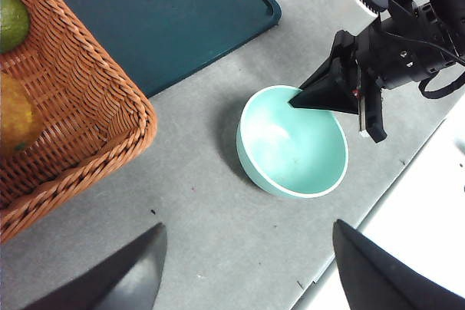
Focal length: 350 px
Question: What's the camera depth reading for the dark teal flat plate at x=169, y=16? Answer in inches. Tell me briefly.
Answer: Estimated at 16.1 inches.

Question: Does reaching the dark teal flat plate at x=169, y=16 mean moving the hand left or right? Tell me briefly.
Answer: Should be left.

